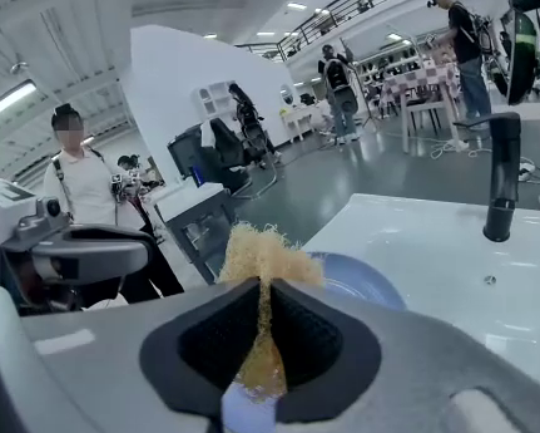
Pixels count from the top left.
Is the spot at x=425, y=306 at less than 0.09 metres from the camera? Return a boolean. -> false
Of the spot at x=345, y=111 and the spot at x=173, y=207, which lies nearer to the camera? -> the spot at x=173, y=207
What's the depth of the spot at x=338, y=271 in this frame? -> 0.261 metres
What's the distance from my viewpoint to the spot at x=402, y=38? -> 3.060 metres
